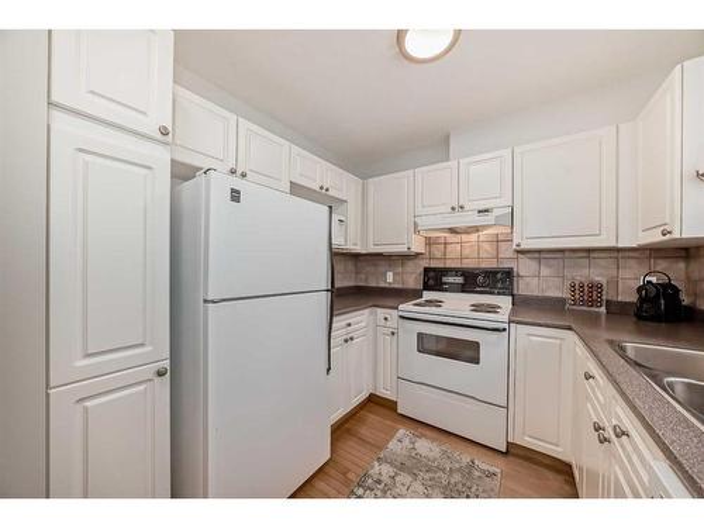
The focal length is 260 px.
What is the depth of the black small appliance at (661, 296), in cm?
146.6
